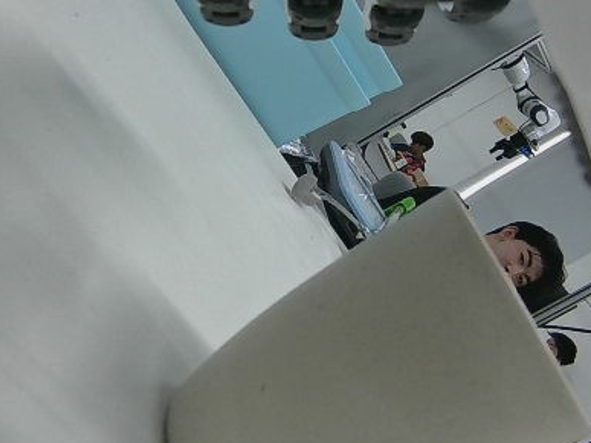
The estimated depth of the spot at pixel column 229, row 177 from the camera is 42 cm.
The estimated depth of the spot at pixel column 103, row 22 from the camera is 36 cm.
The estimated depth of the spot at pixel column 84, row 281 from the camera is 22 cm.
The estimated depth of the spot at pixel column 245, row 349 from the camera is 20 cm.
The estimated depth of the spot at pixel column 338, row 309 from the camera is 18 cm.
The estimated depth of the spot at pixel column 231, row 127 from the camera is 49 cm.
